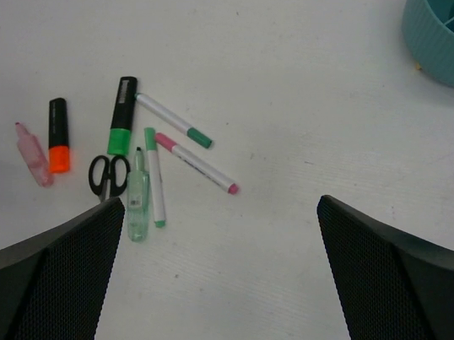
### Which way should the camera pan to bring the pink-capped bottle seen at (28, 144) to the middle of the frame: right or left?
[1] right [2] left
2

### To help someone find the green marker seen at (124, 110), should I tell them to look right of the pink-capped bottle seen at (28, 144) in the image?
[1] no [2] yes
2

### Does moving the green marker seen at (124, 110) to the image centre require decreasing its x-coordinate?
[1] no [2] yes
1

